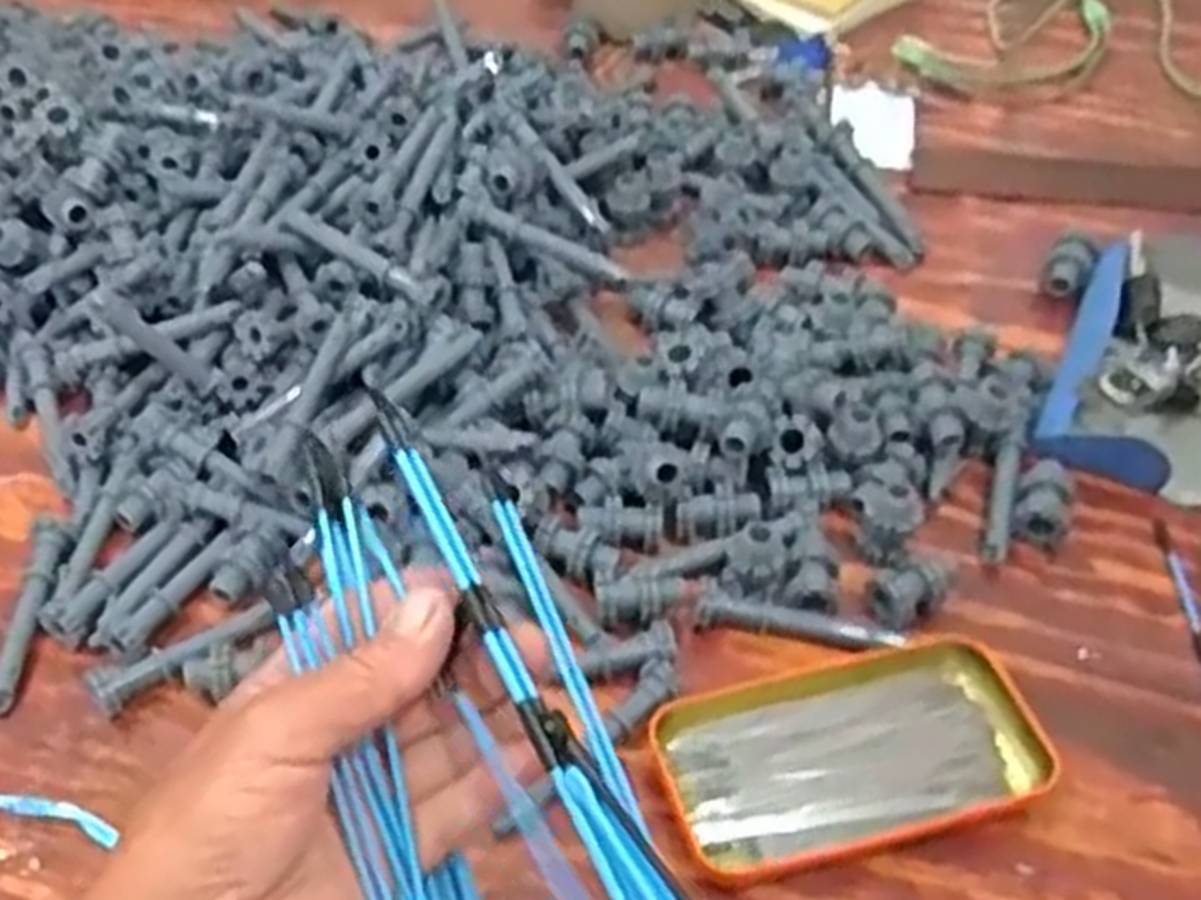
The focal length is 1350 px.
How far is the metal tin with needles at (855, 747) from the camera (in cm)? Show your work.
Edge pixels: (668, 807), (1033, 716)
Real size ≈ 14.4 cm
Size in pixels = √((1033 − 668)² + (807 − 716)²) = 376 px
Depth = focal length × real size ÷ size in pixels = 1350 × 14.4 ÷ 376 = 51.7 cm
